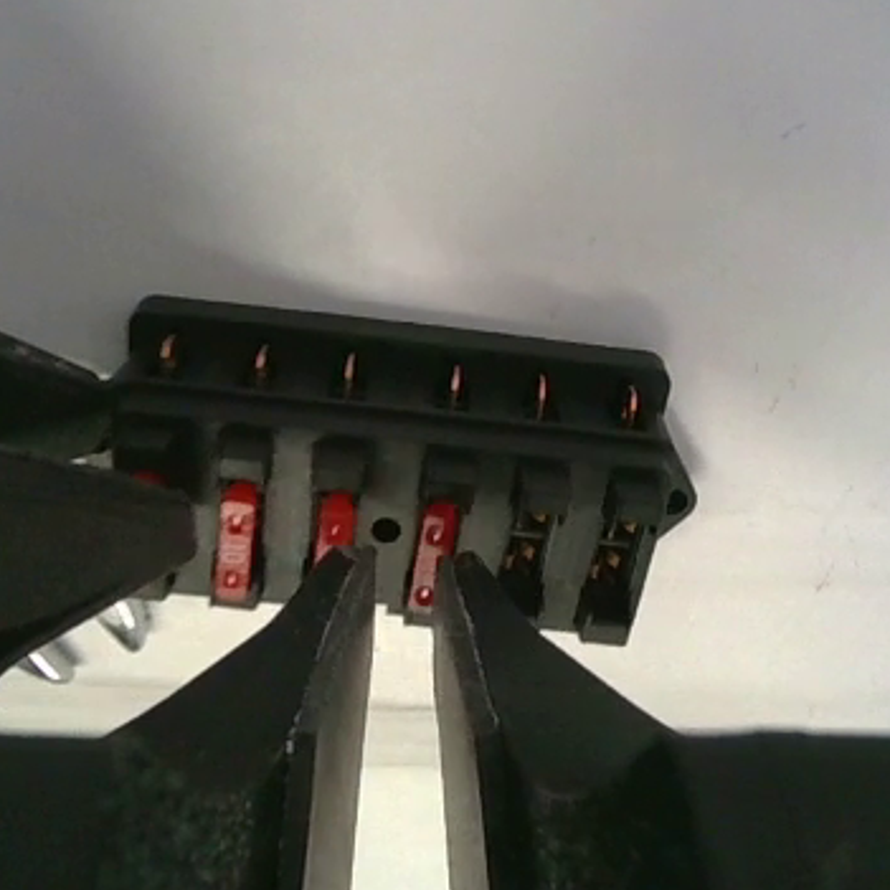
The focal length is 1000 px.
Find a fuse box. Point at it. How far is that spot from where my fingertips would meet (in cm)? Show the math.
Where the fingertips would meet: pixel (382, 571), depth ≈ 14.9 cm
Fuse box: pixel (396, 333), depth ≈ 16.9 cm
Forward = object depth - fingertip depth = 16.9 - 14.9 = 2.0 cm
Right of the fingertips ≈ 0.2 cm
Down from the fingertips ≈ -3.8 cm
Distance = √(forward² + right² + down²) = √(2.0² + 0.2² + (-3.8)²) = 4.3 cm
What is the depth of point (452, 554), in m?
0.166
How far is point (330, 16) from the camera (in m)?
0.152
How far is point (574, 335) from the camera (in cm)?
17.7
